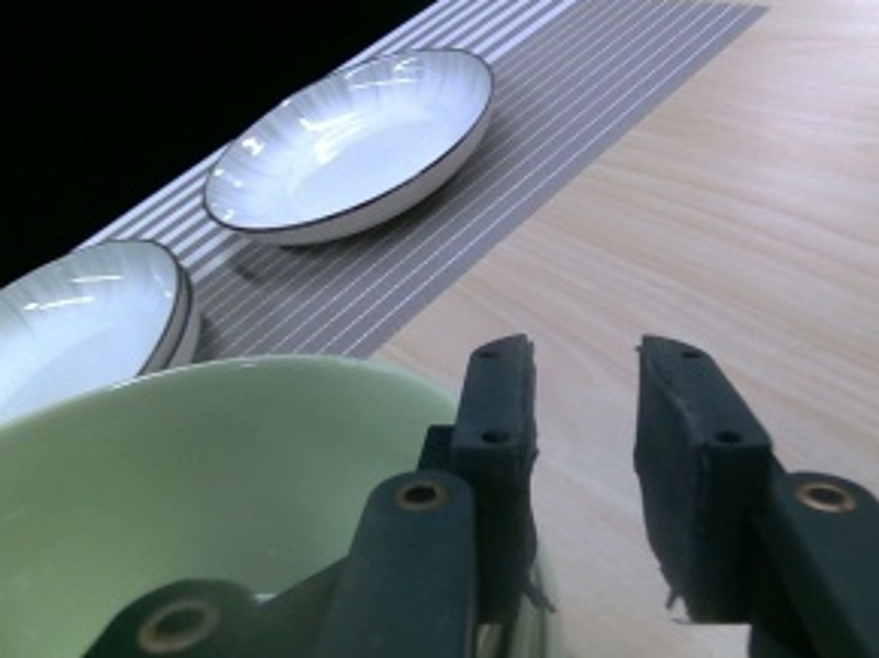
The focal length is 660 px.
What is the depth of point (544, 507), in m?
0.217
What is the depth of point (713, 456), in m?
0.074
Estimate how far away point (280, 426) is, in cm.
17.2
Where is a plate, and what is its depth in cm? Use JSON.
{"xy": [368, 137], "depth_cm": 43.4}
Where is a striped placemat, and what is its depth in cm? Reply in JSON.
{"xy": [592, 53], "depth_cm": 42.0}
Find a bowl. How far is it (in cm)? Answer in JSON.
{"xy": [198, 471], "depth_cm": 17.5}
